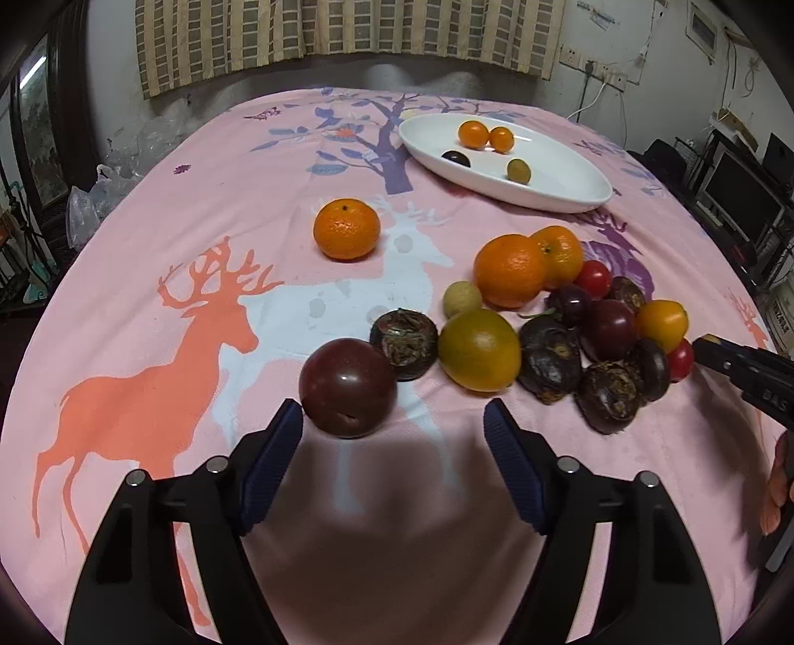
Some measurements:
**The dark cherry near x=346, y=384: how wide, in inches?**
1.5 inches.

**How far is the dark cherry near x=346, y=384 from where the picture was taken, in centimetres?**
11.1 centimetres.

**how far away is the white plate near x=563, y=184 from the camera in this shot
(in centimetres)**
29.9 centimetres.

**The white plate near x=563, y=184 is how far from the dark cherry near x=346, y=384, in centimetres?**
35.1 centimetres.

